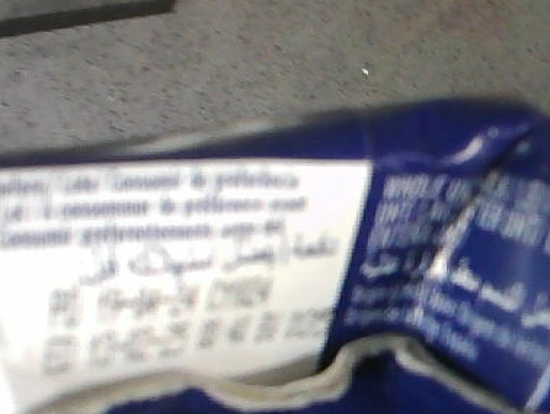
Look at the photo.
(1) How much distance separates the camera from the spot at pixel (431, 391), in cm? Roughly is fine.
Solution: Approx. 8 centimeters.
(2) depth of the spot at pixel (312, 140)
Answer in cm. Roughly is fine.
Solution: Approx. 6 centimeters.
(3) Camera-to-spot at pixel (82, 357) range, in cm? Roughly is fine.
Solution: Approx. 6 centimeters.
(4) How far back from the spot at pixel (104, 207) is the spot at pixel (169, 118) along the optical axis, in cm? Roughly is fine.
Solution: Approx. 38 centimeters.
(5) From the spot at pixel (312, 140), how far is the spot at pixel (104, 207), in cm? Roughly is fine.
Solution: Approx. 2 centimeters.
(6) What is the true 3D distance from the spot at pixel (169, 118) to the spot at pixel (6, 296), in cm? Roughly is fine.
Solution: Approx. 38 centimeters.
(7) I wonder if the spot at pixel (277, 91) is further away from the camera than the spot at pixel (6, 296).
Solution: Yes.
